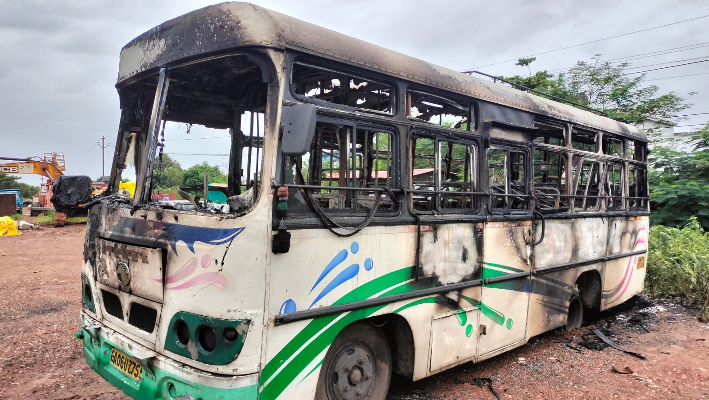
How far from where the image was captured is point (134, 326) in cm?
319

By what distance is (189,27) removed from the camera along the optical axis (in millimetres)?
3102

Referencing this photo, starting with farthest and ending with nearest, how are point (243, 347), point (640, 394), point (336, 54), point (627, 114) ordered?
point (627, 114), point (640, 394), point (336, 54), point (243, 347)

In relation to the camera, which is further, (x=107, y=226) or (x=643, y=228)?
(x=643, y=228)

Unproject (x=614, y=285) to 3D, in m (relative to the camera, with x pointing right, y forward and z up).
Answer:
(3.87, 6.78, -1.27)

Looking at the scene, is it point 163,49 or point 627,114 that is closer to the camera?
point 163,49

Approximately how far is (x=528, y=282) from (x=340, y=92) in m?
3.04

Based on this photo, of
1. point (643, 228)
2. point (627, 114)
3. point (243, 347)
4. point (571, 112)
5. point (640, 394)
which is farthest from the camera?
point (627, 114)

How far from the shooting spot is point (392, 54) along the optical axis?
3.69m

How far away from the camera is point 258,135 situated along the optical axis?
4.04 m

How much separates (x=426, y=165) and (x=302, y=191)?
2.14 metres

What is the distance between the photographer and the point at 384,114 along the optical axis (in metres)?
3.54

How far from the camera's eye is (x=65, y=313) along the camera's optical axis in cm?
667

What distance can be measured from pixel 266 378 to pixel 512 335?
306cm

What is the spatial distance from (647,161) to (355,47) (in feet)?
21.5

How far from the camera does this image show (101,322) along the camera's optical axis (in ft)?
11.6

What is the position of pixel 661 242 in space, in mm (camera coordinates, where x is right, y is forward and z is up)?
(6351, 9438, -876)

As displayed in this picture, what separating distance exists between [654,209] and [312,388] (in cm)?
1383

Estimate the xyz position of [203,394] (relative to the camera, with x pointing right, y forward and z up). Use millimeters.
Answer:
(-880, 2660, -1131)

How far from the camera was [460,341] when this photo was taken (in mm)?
4184

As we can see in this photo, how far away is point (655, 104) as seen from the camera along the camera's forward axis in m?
13.8

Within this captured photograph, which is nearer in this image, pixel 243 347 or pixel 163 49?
pixel 243 347

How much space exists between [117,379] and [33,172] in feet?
91.4
